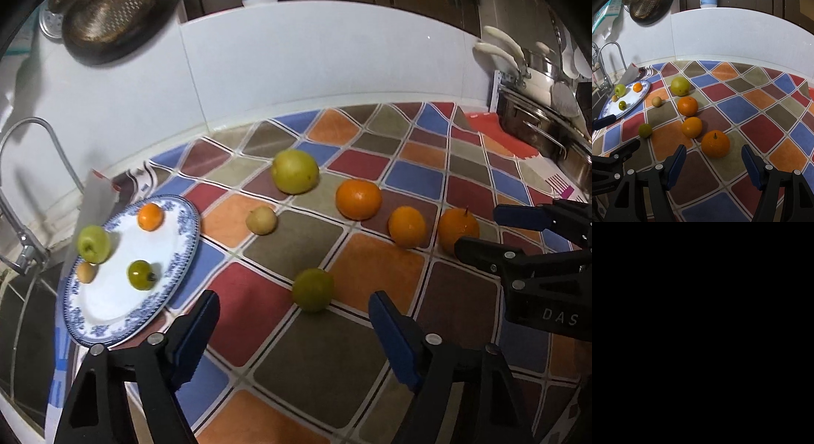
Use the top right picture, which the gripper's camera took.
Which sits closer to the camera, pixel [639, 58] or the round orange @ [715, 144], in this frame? round orange @ [715, 144]
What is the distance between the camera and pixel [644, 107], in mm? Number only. 250
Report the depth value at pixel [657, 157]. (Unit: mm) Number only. 153
